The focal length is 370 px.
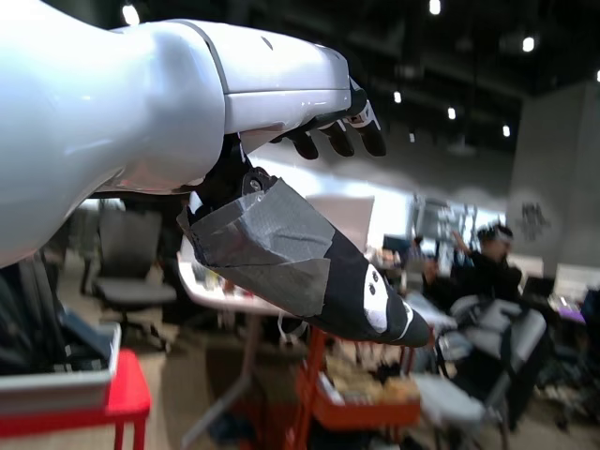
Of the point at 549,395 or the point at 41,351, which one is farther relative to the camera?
the point at 549,395

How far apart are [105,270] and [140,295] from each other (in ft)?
1.46

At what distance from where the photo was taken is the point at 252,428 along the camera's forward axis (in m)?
1.73

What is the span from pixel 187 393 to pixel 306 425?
1.04m

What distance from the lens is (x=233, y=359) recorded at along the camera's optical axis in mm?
2545

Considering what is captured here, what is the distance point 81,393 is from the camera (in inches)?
36.16

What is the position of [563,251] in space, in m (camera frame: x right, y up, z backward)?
(3.083, -0.323, -4.433)

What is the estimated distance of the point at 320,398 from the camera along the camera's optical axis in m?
1.20

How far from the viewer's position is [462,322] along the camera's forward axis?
1739 millimetres

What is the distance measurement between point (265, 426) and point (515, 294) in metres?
1.39

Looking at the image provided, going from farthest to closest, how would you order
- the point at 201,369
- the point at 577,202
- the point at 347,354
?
the point at 577,202 → the point at 201,369 → the point at 347,354

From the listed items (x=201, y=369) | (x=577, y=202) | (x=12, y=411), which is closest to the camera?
(x=12, y=411)

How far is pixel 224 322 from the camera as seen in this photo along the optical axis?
3.21 m

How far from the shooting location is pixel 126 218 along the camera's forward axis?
255.0cm

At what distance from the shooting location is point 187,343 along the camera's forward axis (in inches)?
105.63

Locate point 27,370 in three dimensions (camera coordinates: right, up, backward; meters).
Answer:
(-0.680, -0.352, -0.884)

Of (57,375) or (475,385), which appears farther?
(475,385)

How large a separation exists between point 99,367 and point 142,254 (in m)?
1.74

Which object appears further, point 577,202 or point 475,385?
point 577,202

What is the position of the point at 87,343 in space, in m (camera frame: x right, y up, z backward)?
(-0.623, -0.333, -1.029)

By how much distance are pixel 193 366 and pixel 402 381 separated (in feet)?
4.95

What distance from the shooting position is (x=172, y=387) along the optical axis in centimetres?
202.2

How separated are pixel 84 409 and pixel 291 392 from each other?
55.48 inches
